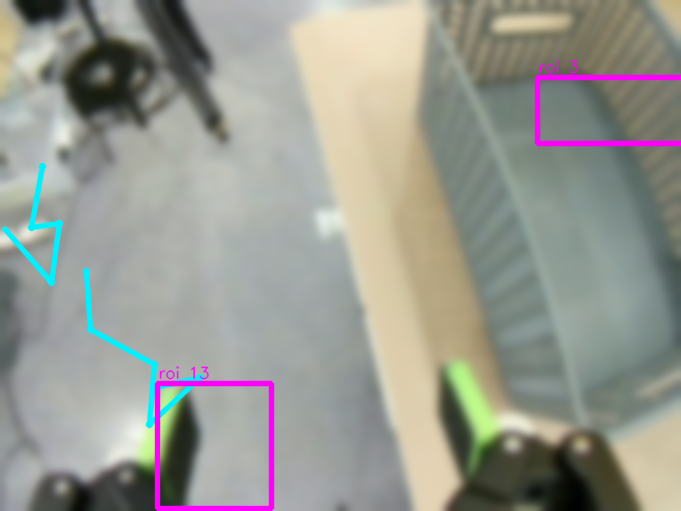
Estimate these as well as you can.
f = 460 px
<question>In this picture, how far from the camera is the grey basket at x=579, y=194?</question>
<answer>35.7cm.</answer>
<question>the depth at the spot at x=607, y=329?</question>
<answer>32.6cm.</answer>
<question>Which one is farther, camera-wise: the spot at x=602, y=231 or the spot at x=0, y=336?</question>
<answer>The spot at x=0, y=336.</answer>
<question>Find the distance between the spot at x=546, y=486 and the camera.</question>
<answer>8.7cm.</answer>
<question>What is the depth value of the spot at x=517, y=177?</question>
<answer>36.1cm.</answer>
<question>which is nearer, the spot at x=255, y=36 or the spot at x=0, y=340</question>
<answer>The spot at x=0, y=340.</answer>
